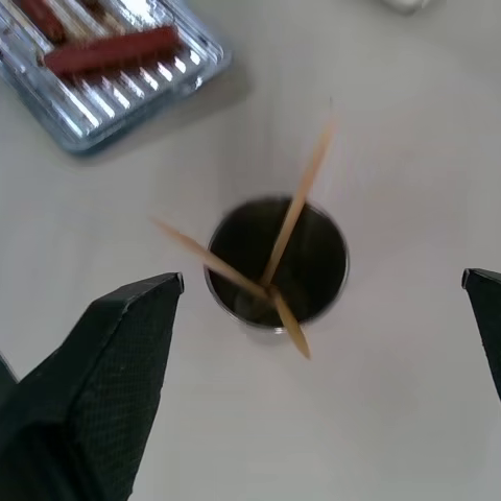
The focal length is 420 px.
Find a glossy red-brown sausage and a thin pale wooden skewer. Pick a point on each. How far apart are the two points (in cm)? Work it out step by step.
Glossy red-brown sausage: at (128, 51), depth ≈ 31.5 cm
Thin pale wooden skewer: at (277, 253), depth ≈ 20.5 cm
Gap in the image plane ≈ 19.7 cm
Depth gap = 31.5 − 20.5 = 11.0 cm
Distance = √(gap in the image plane² + depth gap²) = √(19.7² + 11.0²) = 22.6 cm
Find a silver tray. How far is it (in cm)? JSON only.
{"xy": [85, 114], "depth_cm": 30.9}
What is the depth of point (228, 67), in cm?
33.8
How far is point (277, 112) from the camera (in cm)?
32.7
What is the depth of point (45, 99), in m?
0.31
